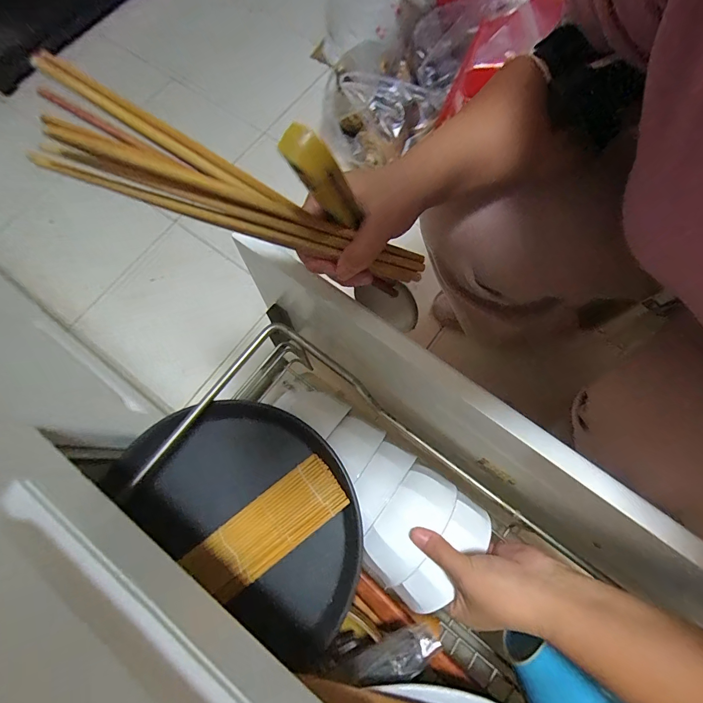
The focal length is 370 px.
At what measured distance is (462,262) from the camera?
39.4 cm

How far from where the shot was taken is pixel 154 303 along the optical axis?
2.437 ft

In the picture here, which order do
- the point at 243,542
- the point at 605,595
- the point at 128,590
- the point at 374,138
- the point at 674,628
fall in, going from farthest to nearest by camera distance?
the point at 374,138, the point at 243,542, the point at 605,595, the point at 674,628, the point at 128,590

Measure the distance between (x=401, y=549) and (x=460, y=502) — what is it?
0.07 meters

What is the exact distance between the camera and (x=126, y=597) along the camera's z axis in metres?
0.19

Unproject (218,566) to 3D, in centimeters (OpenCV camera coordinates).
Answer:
(-12.2, 19.7, 34.1)

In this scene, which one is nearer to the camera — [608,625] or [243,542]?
[608,625]

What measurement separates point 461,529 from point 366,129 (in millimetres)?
708

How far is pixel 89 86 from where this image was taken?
0.18 meters

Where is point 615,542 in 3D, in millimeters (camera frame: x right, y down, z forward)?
(255, 184, 359)

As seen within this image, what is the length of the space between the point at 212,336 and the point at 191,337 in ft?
0.13

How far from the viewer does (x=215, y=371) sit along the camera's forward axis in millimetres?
720

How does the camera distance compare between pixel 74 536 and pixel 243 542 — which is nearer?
pixel 74 536

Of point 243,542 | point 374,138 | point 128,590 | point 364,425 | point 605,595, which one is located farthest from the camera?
point 374,138

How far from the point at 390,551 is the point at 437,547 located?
0.156 feet

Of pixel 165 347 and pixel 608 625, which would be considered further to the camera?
pixel 165 347

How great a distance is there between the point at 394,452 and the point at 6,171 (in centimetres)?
122.3

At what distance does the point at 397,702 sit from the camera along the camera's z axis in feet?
1.03

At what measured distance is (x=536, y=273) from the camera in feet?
1.31

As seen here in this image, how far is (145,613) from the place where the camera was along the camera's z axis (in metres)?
0.19

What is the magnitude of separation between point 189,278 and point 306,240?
1.936 ft

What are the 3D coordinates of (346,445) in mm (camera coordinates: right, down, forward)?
(-5, 97, 388)

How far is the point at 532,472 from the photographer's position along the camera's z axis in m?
0.41
